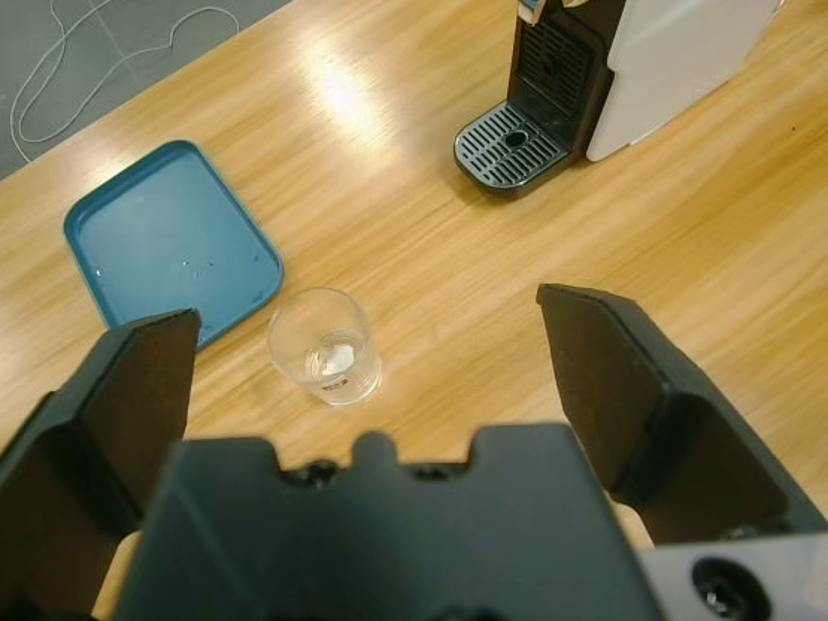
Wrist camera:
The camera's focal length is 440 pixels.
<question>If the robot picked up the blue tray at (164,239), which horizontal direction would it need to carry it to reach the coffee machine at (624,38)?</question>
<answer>Right.</answer>
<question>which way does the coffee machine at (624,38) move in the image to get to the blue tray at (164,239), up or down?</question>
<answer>Down.</answer>
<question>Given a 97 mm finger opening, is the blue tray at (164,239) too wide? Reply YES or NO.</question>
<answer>YES.</answer>
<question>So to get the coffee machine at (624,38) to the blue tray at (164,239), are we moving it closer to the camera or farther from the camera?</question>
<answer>Farther.</answer>
